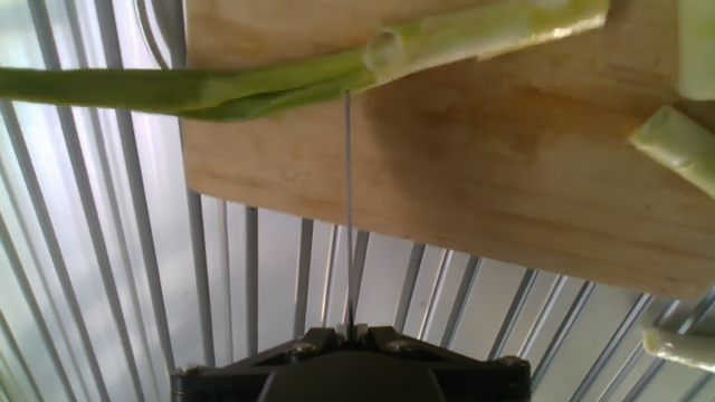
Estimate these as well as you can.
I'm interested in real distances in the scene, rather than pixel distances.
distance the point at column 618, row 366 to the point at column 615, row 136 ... 218mm
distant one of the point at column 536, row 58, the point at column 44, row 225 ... the point at column 44, row 225
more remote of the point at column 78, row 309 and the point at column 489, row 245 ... the point at column 78, row 309
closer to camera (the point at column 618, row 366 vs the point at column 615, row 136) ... the point at column 615, row 136
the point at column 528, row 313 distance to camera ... 370mm
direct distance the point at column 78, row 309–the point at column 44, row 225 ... 94mm
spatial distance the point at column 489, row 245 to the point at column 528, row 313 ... 82mm
